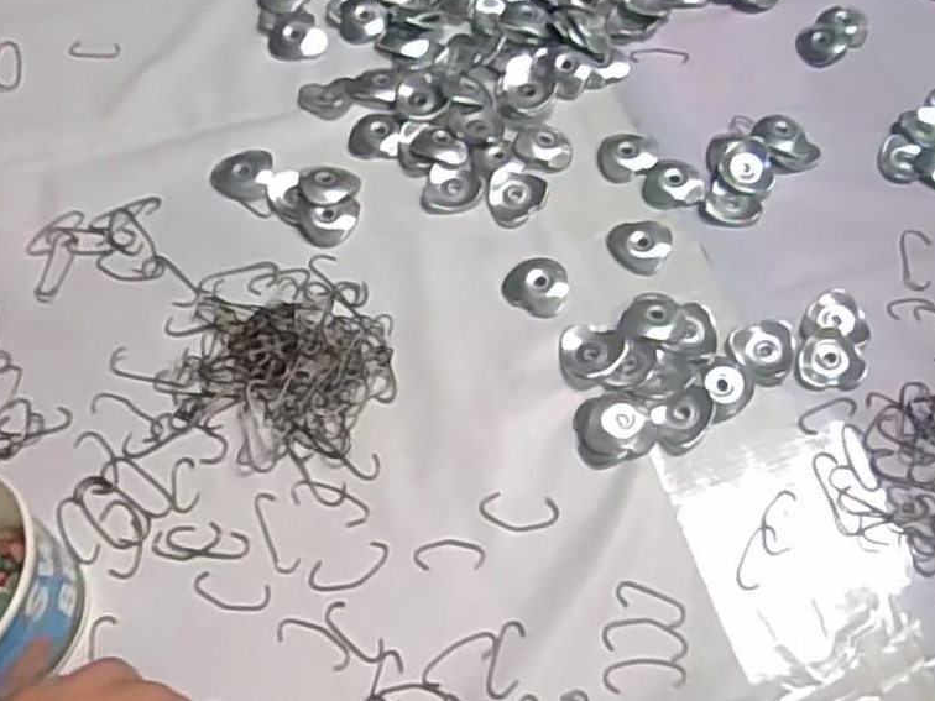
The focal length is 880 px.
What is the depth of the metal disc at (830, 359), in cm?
47.6
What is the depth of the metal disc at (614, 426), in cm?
45.6
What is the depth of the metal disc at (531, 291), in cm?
50.1
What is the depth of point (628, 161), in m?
0.547
